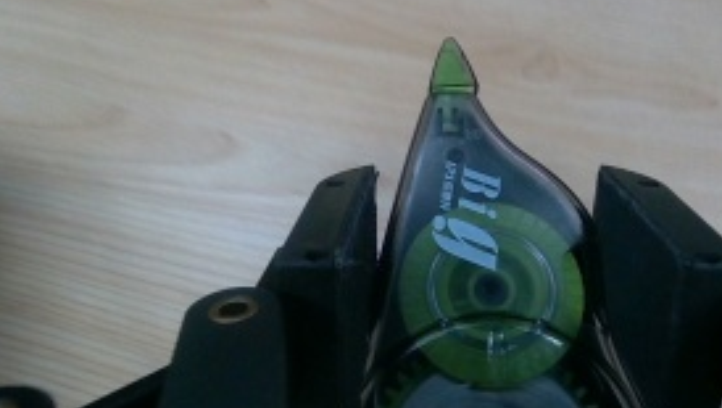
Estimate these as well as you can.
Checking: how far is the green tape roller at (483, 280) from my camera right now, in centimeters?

7.9 centimeters

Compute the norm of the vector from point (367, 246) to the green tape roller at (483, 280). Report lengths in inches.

0.8 inches

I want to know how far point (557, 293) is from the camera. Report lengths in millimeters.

78 millimeters

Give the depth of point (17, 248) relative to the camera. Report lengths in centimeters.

17.6 centimeters

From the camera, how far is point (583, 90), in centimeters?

18.2 centimeters

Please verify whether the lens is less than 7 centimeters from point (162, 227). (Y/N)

N

